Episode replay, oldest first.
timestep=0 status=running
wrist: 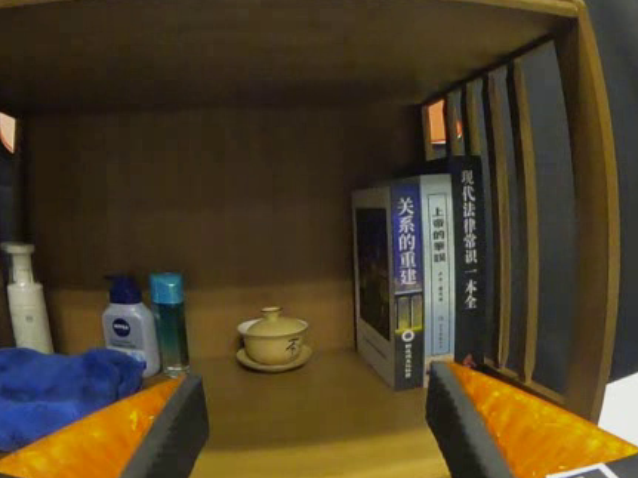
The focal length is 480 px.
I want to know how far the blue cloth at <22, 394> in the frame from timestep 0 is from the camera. 33.0 cm
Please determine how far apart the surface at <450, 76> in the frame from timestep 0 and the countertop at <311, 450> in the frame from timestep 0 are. 44.9 cm
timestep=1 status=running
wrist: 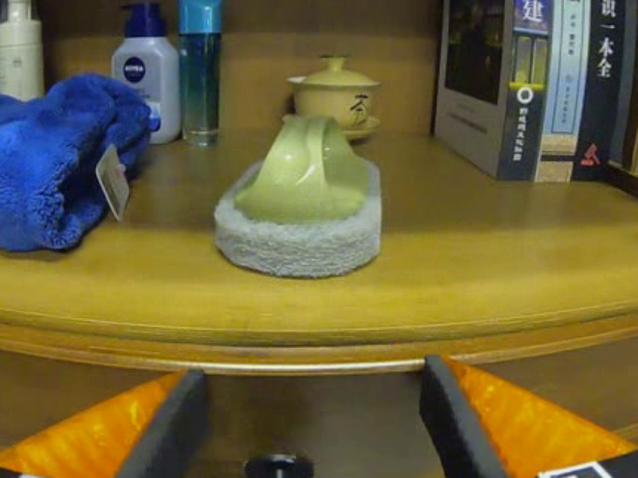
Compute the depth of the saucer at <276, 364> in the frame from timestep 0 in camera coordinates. 55.3 cm
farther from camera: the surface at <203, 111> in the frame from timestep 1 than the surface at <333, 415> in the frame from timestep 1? yes
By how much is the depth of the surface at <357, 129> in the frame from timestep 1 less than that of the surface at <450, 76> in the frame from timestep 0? 7.7 cm
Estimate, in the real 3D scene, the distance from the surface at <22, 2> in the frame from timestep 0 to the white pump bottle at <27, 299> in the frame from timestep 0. 38.0 cm
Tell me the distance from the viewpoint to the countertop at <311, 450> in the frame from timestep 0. 36.9 cm
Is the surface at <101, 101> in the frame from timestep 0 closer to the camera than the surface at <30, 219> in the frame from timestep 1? no
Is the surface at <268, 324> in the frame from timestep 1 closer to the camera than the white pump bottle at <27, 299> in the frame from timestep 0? yes
